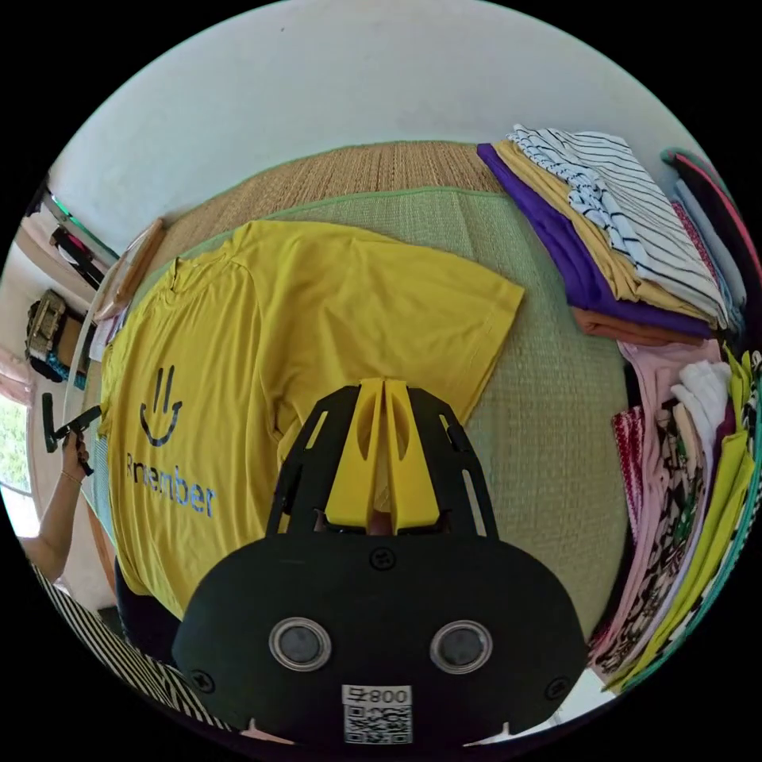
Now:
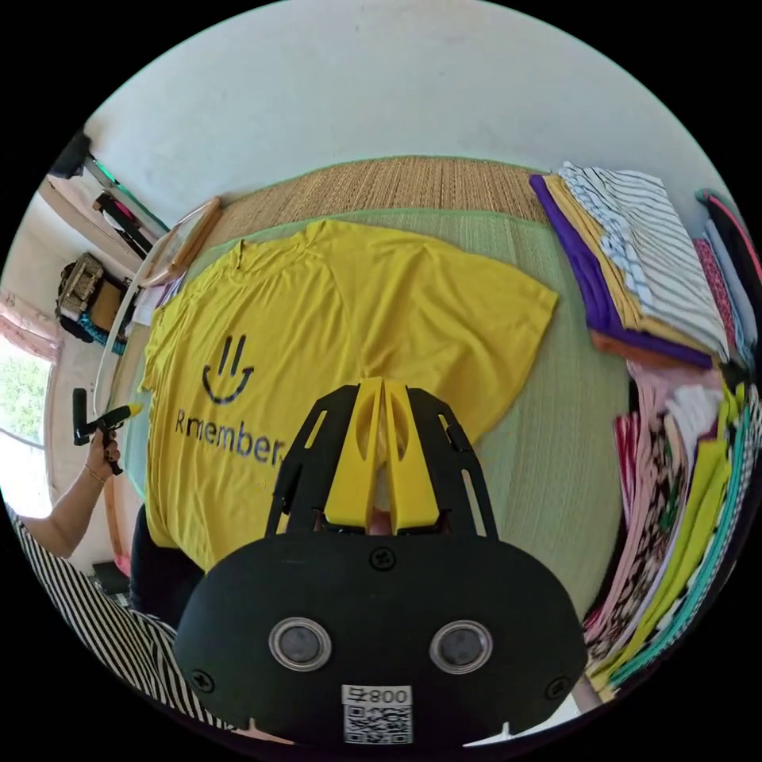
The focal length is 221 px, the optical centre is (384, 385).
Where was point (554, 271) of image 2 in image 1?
[518, 244]
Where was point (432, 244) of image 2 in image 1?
[365, 236]
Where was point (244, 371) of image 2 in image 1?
[174, 406]
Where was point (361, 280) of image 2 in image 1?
[283, 285]
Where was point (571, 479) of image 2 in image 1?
[568, 501]
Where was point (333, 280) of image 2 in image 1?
[254, 290]
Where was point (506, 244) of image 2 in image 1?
[455, 220]
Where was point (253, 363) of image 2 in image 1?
[181, 396]
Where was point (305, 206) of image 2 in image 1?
[237, 214]
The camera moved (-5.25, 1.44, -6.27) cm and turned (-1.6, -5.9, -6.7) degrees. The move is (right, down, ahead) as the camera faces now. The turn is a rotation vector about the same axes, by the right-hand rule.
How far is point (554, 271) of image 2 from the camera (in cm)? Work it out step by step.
Same point in image 1: (518, 244)
Lens distortion: too large to triangulate
Depth by eye ≈ 26.4 cm
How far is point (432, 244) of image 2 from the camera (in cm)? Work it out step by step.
Same point in image 1: (365, 236)
Lens distortion: too large to triangulate
Depth by eye ≈ 31.7 cm
